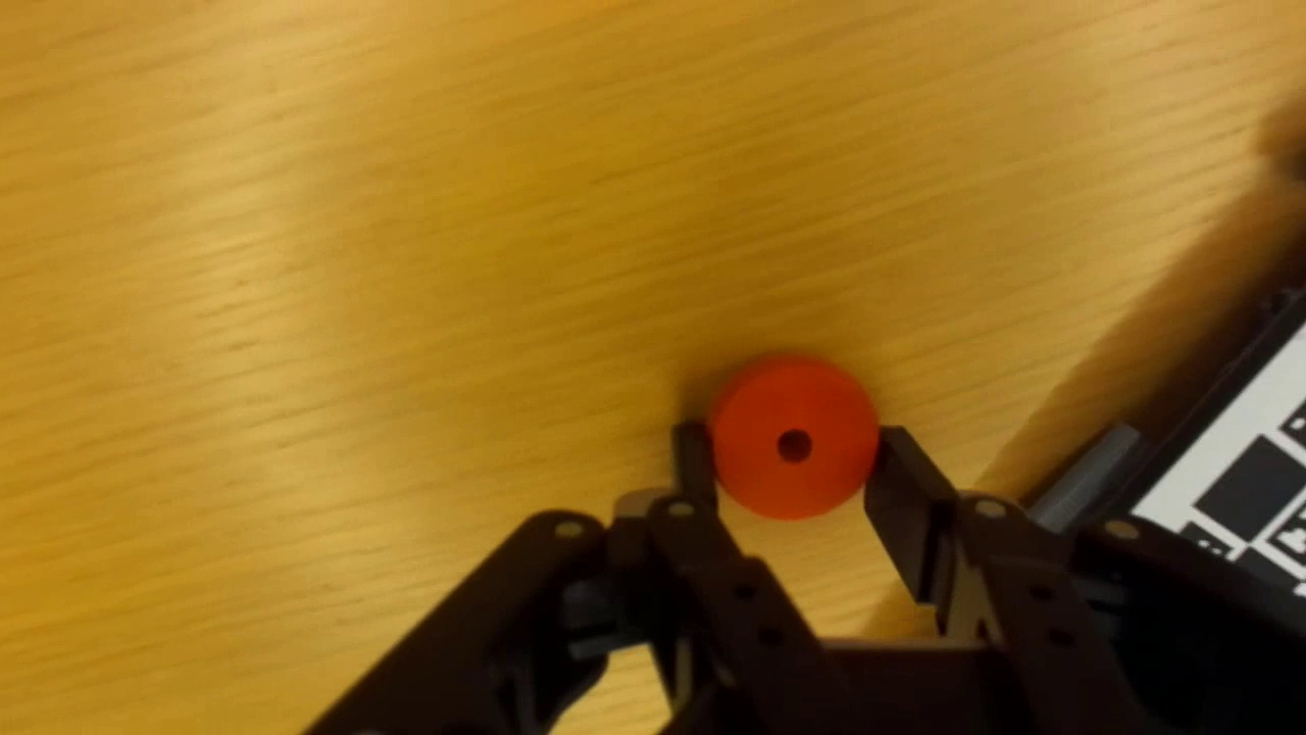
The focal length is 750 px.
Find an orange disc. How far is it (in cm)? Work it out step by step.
Pixel: (791, 422)
Endpoints: (782, 357), (809, 516)
Size in the image = √((809 - 782)² + (516 - 357)²) = 161 px
Real size ≈ 3.6 cm
Distance = focal length · real size / size in the image = 750 · 3.6 / 161 = 16.8 cm
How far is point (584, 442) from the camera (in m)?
0.173
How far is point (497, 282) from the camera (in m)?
0.161
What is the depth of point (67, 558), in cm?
17.8
